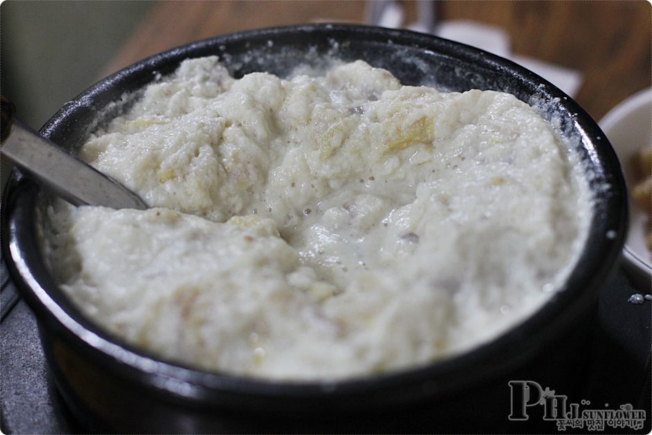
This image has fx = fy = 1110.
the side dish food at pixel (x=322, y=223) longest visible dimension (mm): 140
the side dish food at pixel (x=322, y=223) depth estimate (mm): 310
